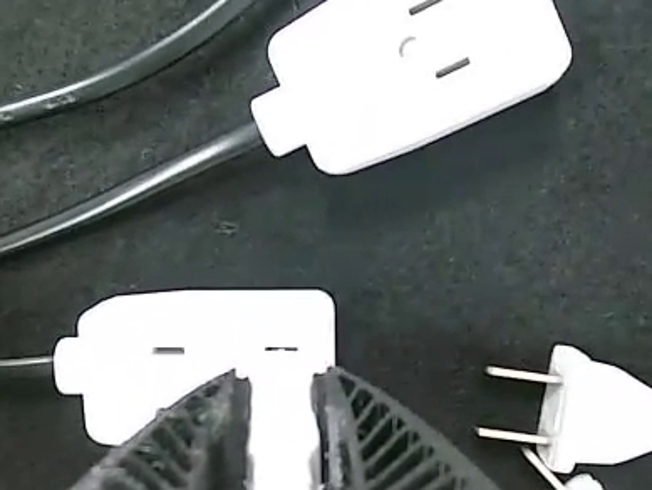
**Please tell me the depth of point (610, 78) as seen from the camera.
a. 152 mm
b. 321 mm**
a

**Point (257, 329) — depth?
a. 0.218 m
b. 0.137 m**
b

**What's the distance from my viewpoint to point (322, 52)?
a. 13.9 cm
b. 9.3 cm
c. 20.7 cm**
a

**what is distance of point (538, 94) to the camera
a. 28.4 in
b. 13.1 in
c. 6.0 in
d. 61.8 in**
c

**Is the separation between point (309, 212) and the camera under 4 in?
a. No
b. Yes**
a

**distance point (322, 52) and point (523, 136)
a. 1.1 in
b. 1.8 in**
b

